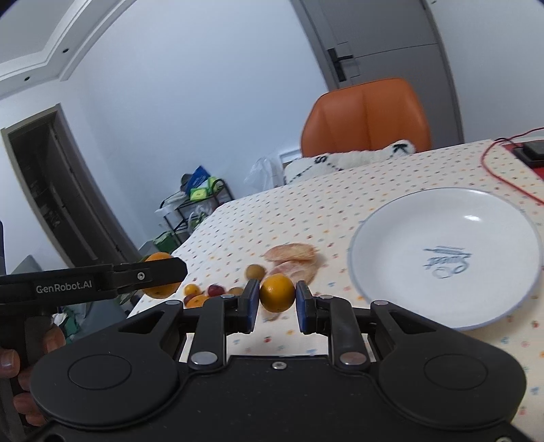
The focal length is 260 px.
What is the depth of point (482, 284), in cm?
17.8
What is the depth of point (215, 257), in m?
0.431
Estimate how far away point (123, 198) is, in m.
2.392
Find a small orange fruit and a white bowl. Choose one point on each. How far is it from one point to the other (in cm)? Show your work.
Small orange fruit: pixel (276, 295), depth ≈ 12.2 cm
White bowl: pixel (456, 257), depth ≈ 22.0 cm
Gap across the image ≈ 18.8 cm
Depth gap = 22.0 - 12.2 = 9.8 cm
Distance = sqrt(gap across the image^2 + depth gap^2) = sqrt(18.8^2 + 9.8^2) = 21.2 cm
